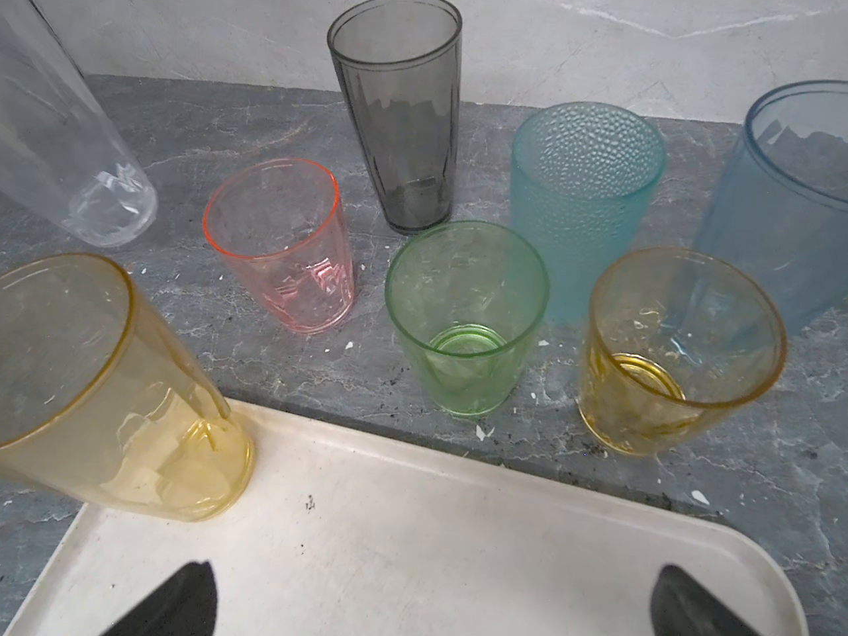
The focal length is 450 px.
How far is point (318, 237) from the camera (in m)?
0.254
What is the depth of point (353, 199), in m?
0.404
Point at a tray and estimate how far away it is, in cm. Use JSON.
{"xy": [435, 586], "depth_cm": 23.4}
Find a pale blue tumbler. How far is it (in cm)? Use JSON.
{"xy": [568, 227], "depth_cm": 23.4}
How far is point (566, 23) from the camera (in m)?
0.408
